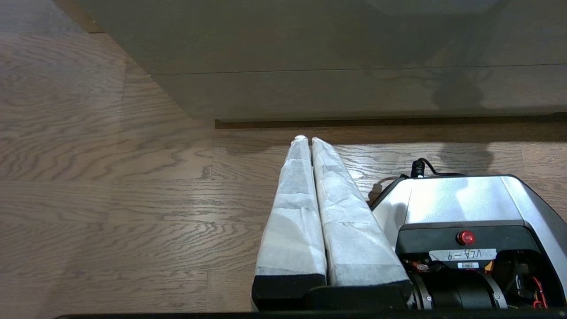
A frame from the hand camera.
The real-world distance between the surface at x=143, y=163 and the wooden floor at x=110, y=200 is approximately 14.5 cm.
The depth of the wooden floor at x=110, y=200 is 87.5 cm.
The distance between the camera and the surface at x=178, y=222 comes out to 85.5 cm.
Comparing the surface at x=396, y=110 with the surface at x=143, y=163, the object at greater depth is the surface at x=143, y=163.
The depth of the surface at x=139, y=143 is 91.2 cm.
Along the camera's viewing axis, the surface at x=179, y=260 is 83.1 cm out.
